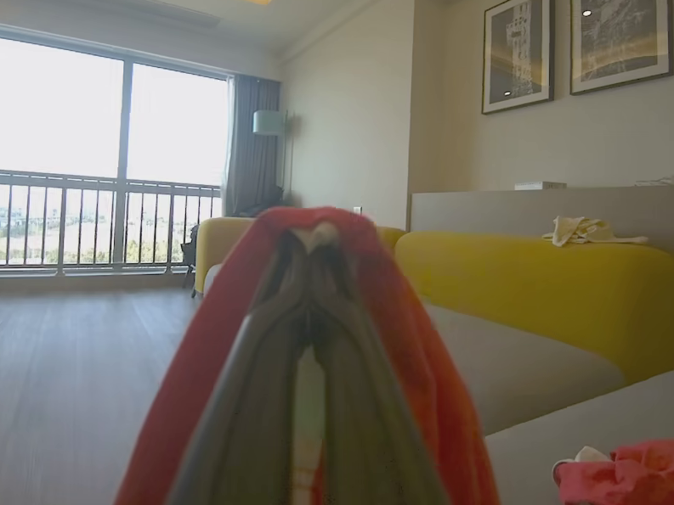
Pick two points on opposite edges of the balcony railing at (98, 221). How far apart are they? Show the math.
Physical size: about 70.6 cm
Endpoints: (96, 268), (101, 178)
Apparent size = sqrt((101 - 96)^2 + (268 - 178)^2) = 90 px
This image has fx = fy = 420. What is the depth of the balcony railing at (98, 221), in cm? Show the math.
Distance = focal length * physical size / apparent size = 420 * 70.6 / 90 = 329.5 cm
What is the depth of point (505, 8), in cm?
226.4
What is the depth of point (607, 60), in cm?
179.1
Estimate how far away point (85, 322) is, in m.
2.426
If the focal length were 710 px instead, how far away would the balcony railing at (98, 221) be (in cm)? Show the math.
Distance = focal length * physical size / apparent size = 710 * 70.6 / 90 = 557.0 cm
